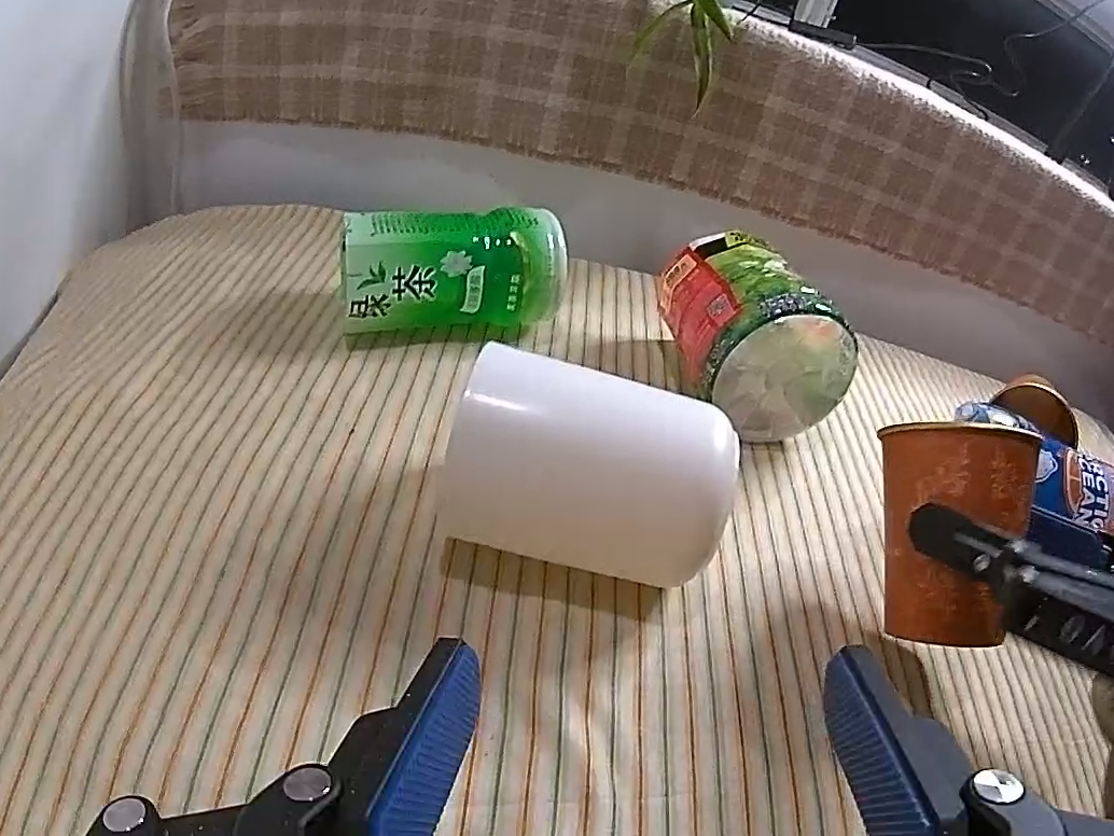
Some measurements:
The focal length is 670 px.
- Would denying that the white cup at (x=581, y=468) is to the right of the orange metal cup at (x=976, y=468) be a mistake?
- No.
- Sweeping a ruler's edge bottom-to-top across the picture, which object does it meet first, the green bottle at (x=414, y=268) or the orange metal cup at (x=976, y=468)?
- The orange metal cup.
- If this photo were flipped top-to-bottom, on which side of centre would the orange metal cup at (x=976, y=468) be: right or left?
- Right.
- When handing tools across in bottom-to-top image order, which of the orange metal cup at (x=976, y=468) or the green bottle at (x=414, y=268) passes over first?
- The orange metal cup.
